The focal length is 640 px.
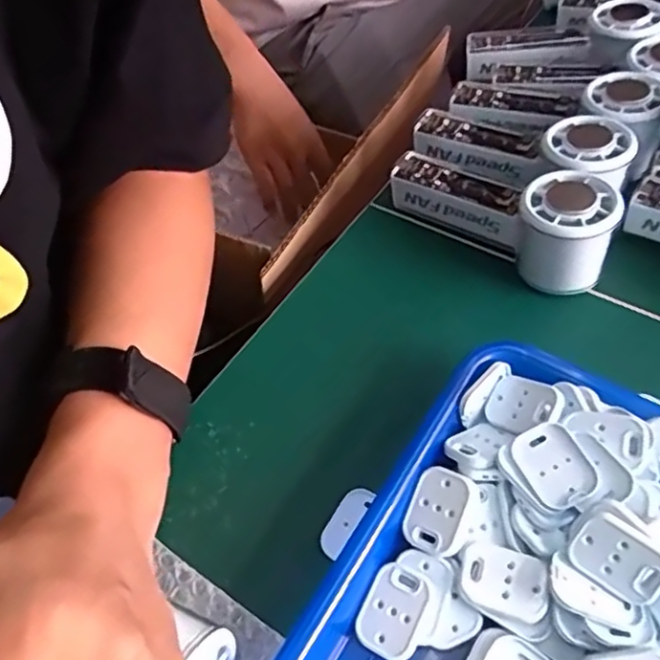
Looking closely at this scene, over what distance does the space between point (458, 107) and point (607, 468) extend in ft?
0.990

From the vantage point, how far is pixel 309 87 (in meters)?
0.861

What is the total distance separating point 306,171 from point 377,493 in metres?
0.488

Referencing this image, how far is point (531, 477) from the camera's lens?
304 millimetres

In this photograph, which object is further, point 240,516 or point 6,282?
point 240,516

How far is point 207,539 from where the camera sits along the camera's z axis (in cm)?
33.4

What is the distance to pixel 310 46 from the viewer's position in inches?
33.36

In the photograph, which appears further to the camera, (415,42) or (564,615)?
(415,42)

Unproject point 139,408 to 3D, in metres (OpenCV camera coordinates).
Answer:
(-0.082, 0.034, 0.272)

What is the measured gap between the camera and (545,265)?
39.4 centimetres

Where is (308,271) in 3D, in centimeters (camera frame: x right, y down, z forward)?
(-1.6, -4.4, 47.8)

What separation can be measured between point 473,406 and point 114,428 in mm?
188

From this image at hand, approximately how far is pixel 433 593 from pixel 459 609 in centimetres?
1.5

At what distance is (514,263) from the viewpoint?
42.9 cm

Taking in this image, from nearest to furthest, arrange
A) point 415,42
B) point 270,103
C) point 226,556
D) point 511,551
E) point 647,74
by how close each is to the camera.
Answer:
point 511,551 → point 226,556 → point 647,74 → point 270,103 → point 415,42

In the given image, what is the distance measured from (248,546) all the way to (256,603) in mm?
30

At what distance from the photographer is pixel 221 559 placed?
325 mm

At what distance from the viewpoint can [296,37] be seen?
2.797 feet

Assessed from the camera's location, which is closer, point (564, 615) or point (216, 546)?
point (564, 615)

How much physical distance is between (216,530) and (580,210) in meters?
0.272

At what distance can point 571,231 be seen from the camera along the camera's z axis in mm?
368

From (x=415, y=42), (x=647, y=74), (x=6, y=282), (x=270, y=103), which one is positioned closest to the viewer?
(x=6, y=282)

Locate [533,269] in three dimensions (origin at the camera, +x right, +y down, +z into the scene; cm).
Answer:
(12.9, -3.9, 40.4)
